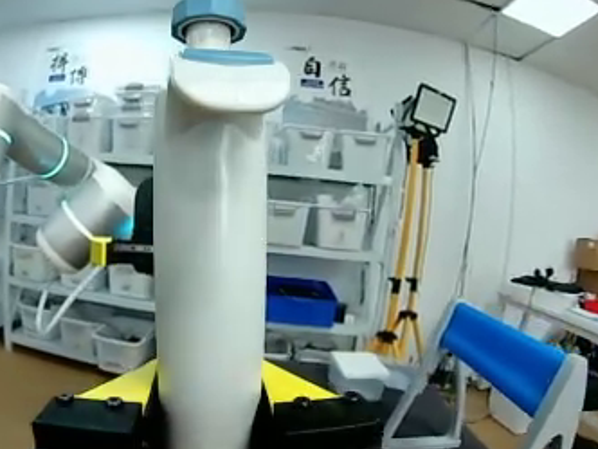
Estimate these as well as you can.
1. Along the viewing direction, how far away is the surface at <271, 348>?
Somewhere near 236 cm.
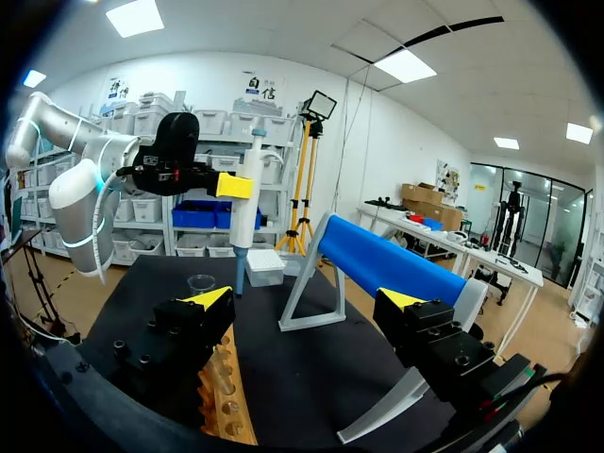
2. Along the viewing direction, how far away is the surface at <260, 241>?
Somewhere near 234 cm.
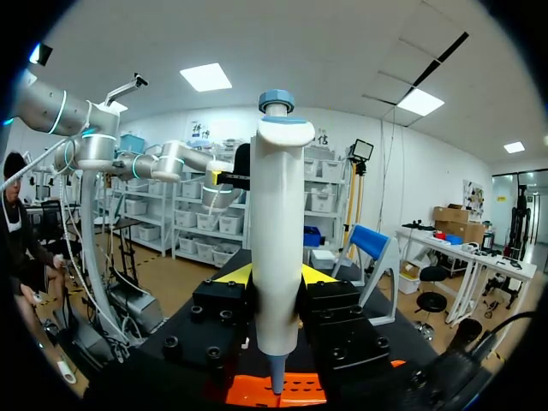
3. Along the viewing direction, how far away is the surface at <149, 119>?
Somewhere near 298 cm.
